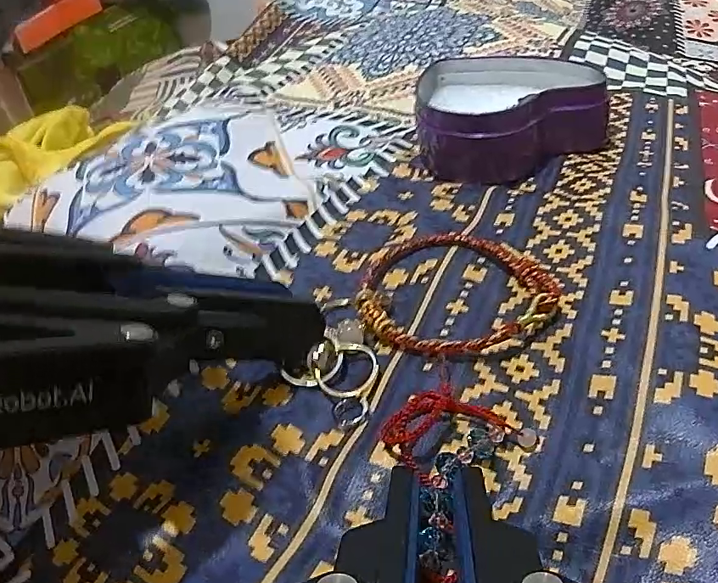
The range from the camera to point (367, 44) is 37.8 centimetres.
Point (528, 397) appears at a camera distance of 13.4 centimetres.
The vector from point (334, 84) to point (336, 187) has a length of 14.3 centimetres.
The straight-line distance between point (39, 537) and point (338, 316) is 11.8 centimetres.
